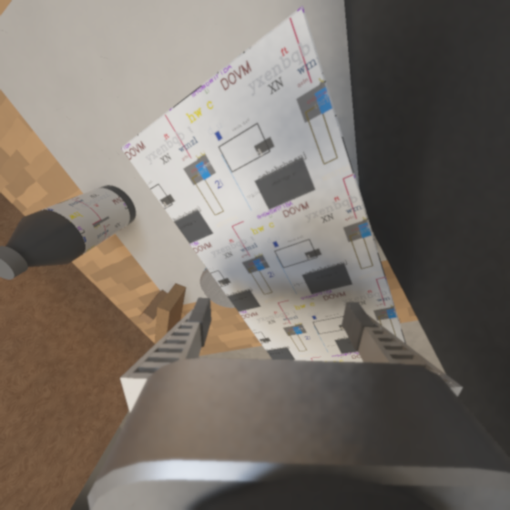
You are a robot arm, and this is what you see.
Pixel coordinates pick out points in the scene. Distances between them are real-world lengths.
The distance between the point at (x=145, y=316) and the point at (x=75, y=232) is 18.1 cm.
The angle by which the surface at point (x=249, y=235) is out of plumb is 90 deg.
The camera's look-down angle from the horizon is 55 deg.
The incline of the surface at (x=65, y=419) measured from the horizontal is 90 deg.
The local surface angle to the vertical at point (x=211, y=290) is 90 deg.
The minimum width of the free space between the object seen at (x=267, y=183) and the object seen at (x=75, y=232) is 16.1 cm.
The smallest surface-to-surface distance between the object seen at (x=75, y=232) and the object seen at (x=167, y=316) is 12.4 cm.
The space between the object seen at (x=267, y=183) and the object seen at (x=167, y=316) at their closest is 18.3 cm.
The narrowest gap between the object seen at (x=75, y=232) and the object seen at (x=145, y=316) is 13.3 cm.
